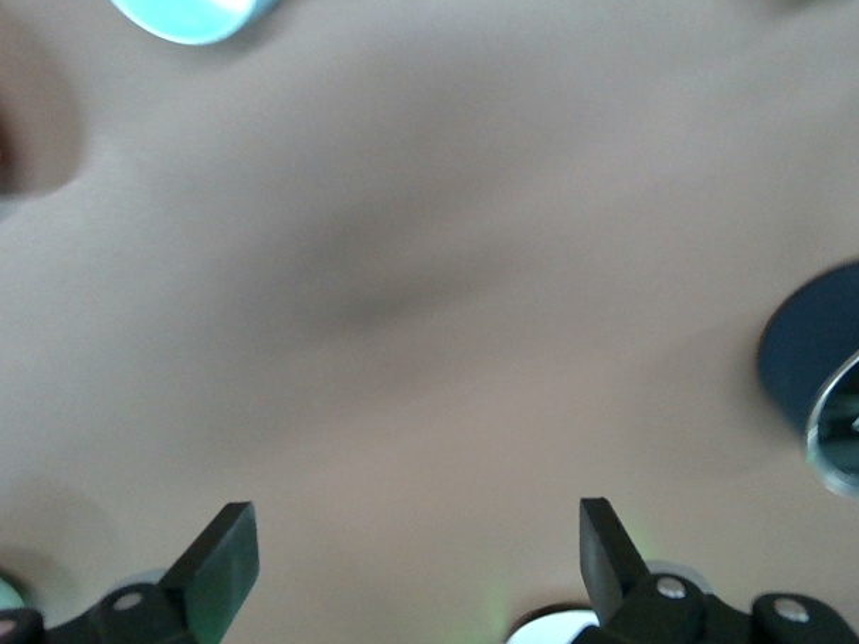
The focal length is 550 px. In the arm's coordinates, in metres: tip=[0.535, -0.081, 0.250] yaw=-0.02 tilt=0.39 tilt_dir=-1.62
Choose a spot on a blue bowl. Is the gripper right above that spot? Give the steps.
Blue bowl: at (193, 4)
Spot straight below the gripper: (441, 216)
Offset right in the picture: about -0.137 m
Offset up in the picture: about 0.131 m
Picture right, in the arm's axes = (cos(yaw), sin(yaw)) = (cos(-0.02), sin(-0.02)) = (1.000, -0.020)
Picture up, in the arm's axes = (-sin(yaw), cos(yaw)) = (0.020, 1.000)
Move = offset right * picture right + offset up * picture up = -0.137 * (1.000, -0.020) + 0.131 * (0.020, 1.000) = (-0.134, 0.134) m
Goal = tip + move = (0.535, -0.081) + (-0.134, 0.134) = (0.401, 0.053) m
Length of the move = sqrt((-0.134)^2 + 0.134^2) = 0.190 m
Lined up (within 0.02 m)? 0.190 >= 0.02, so no
